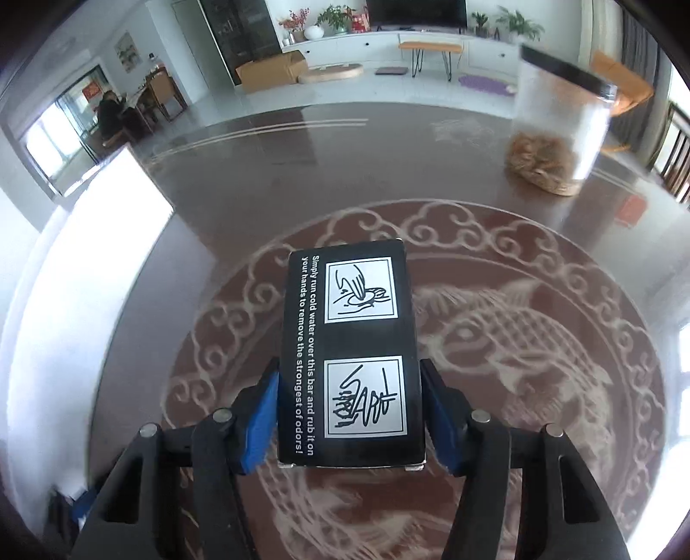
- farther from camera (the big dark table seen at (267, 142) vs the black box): big dark table
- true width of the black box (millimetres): 59
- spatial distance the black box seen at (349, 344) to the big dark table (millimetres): 280
